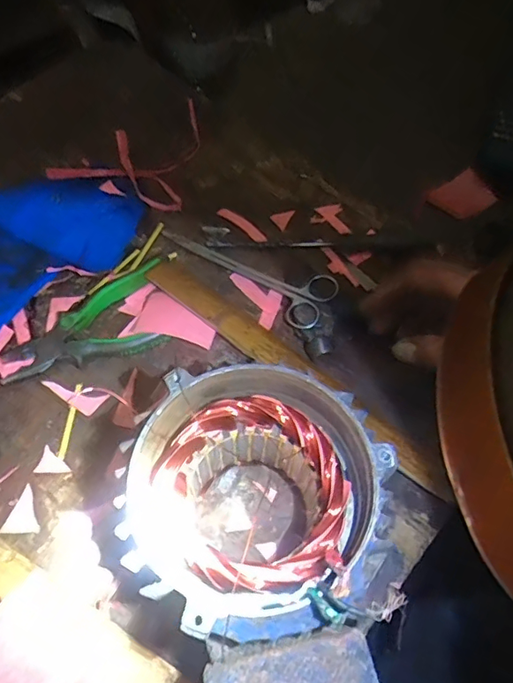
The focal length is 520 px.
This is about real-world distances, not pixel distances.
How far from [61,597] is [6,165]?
1.779 feet

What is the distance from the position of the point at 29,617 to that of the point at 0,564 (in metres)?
0.046

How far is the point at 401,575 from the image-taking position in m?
0.413

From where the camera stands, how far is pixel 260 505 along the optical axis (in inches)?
17.18

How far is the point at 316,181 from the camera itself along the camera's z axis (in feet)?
2.001

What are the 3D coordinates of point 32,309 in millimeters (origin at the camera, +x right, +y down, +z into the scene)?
(-228, -33, 523)

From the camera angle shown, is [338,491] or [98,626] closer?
[338,491]

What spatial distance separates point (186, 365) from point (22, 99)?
0.432m

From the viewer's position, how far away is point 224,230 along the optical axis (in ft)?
1.886

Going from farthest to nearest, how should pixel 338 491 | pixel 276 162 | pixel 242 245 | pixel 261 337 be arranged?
pixel 276 162
pixel 242 245
pixel 261 337
pixel 338 491

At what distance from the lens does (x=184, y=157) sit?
639 millimetres

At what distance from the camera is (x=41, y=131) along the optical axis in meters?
0.663

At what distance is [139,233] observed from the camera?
0.573 meters

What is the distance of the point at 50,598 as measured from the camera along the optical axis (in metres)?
0.387

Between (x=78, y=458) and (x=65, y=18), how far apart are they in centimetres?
115.8

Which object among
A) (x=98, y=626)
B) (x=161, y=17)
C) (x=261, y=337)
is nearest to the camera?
(x=98, y=626)

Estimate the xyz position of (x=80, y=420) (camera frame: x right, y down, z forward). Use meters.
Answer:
(-0.159, 0.072, 0.468)

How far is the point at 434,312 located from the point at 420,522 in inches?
6.99

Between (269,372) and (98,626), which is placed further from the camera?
(98,626)

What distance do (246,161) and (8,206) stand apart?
0.926 ft

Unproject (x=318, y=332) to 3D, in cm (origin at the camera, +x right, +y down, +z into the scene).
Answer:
(5.8, -0.9, 48.5)

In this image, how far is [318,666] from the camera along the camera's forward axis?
275 millimetres

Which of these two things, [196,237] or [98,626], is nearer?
[98,626]
